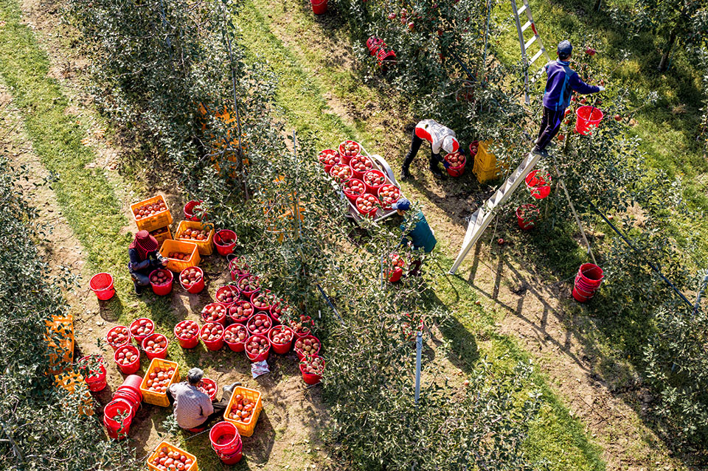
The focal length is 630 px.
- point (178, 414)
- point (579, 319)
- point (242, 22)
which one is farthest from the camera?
point (242, 22)

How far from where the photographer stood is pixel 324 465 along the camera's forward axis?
10078 millimetres

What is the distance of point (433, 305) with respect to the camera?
11992mm

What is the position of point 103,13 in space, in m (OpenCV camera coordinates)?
(-5.51, -4.89, 13.92)

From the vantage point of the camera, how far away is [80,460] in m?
7.84

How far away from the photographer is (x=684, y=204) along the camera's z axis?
11.5 meters

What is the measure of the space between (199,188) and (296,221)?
2887 millimetres

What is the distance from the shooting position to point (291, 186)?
9891 mm

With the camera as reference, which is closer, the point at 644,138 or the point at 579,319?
the point at 579,319

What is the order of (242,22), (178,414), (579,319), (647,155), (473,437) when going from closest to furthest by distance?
(473,437) → (178,414) → (579,319) → (647,155) → (242,22)

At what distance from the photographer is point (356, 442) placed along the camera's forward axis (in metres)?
9.23

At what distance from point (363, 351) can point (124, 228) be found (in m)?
7.10

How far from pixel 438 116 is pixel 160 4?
6205mm

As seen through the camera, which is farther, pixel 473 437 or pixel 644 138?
pixel 644 138

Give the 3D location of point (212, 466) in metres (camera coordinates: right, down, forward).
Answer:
(-2.24, 3.68, 10.05)

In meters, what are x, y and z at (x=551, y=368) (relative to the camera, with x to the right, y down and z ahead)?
(3.54, 2.38, 11.34)

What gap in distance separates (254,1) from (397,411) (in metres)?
14.4

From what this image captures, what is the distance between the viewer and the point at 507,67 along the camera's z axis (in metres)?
14.1

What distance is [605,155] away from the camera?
1196 cm

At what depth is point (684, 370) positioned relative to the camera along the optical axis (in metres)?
11.1

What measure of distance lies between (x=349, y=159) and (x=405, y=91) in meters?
2.11

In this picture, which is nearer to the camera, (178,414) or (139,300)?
(178,414)

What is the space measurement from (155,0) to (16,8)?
28.3ft
